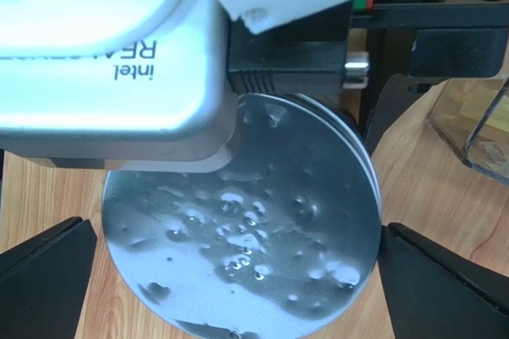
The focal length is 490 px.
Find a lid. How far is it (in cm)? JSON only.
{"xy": [246, 219], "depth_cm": 14.3}
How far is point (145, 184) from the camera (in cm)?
14.5
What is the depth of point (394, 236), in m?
0.132
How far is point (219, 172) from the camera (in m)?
0.140
